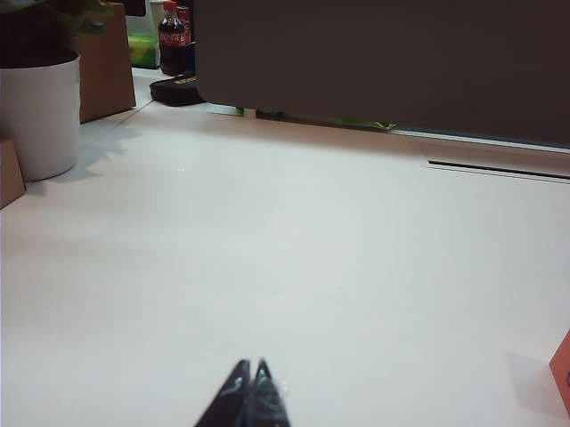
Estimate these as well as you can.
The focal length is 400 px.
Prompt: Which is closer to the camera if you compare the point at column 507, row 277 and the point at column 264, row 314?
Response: point at column 264, row 314

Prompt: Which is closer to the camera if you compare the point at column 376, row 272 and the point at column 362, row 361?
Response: point at column 362, row 361

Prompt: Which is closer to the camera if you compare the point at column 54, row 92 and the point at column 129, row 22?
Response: point at column 54, row 92

